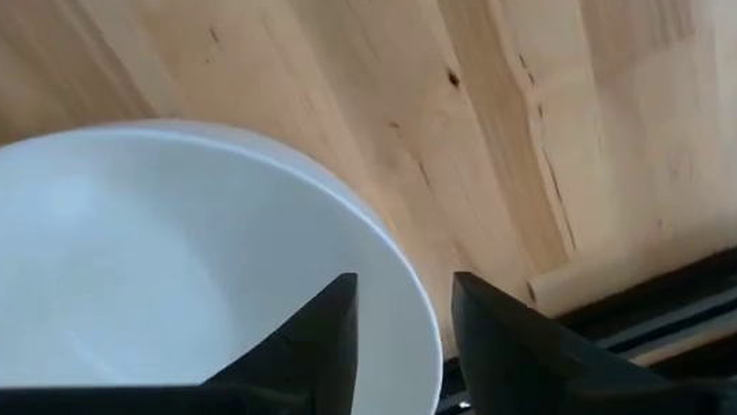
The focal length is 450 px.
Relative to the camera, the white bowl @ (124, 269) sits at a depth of 17cm.
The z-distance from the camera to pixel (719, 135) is 18cm.
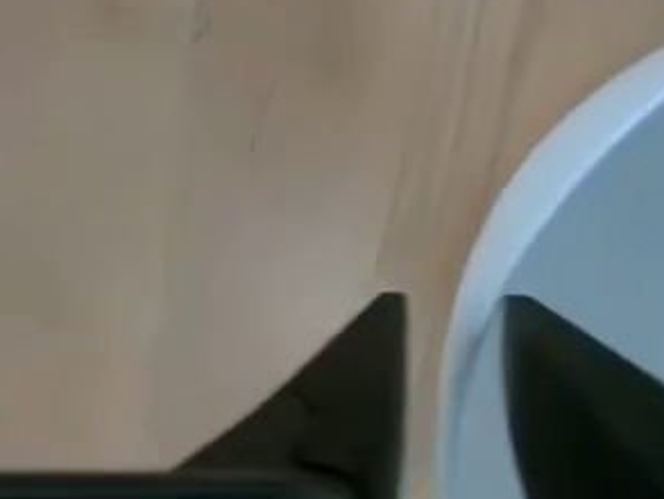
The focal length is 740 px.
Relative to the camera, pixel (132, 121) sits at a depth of 15cm.
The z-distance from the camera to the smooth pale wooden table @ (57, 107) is 15cm.
